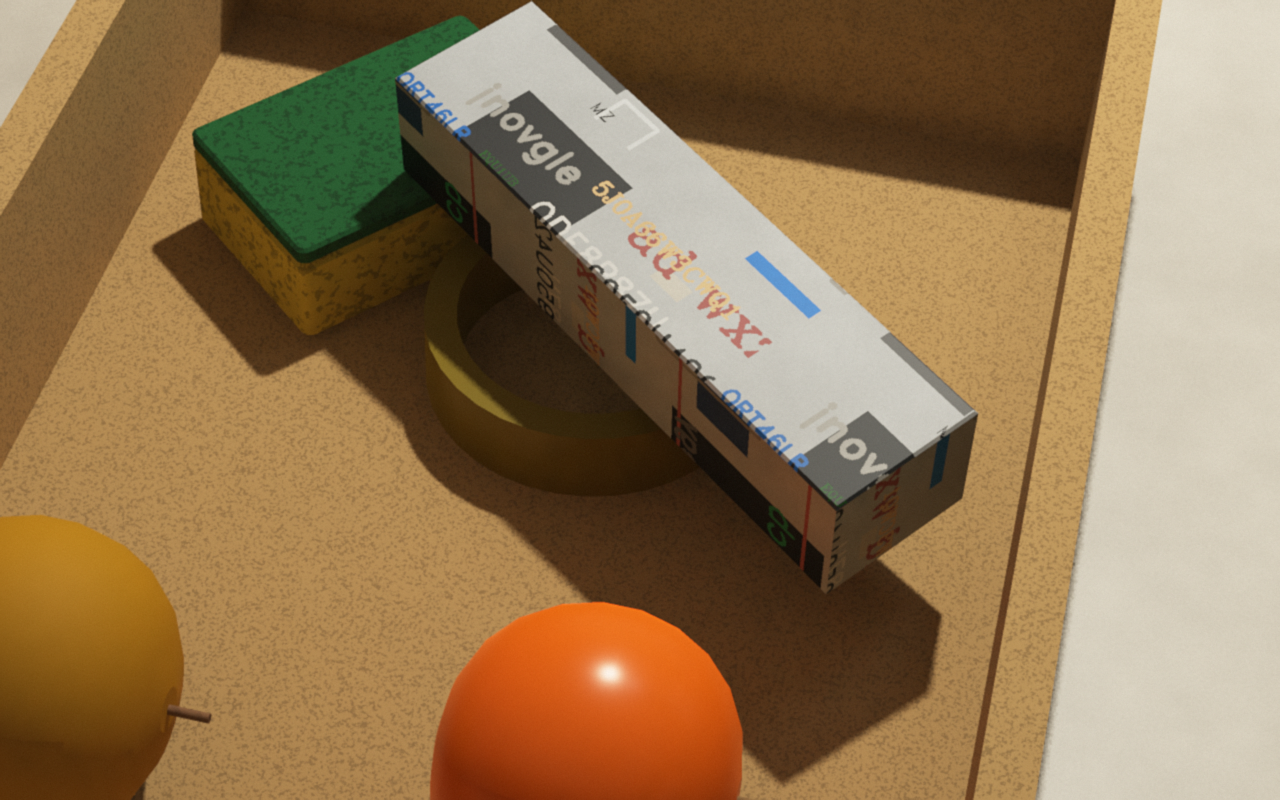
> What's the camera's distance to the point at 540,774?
About 58.6 cm.
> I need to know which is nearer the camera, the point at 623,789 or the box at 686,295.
The point at 623,789.
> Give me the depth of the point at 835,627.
About 70.3 cm.
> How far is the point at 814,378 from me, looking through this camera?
About 67.0 cm.
